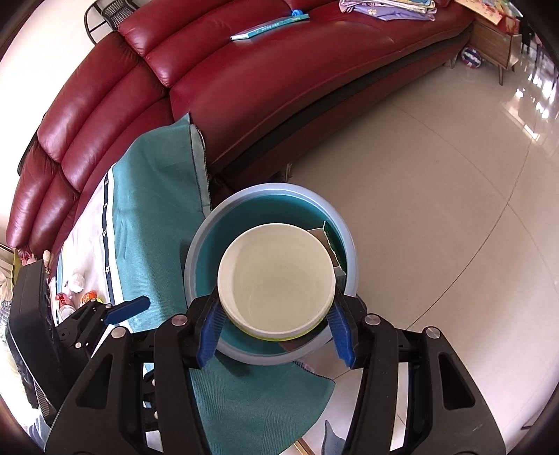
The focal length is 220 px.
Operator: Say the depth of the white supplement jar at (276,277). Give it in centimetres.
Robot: 9.0 cm
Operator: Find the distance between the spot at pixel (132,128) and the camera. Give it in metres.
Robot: 0.684 m
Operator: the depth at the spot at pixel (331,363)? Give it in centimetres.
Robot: 53.5 cm
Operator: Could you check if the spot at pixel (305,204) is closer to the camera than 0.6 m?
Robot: yes
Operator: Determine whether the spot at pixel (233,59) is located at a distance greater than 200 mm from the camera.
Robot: yes
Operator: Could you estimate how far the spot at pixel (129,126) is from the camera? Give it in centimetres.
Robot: 70.1 cm
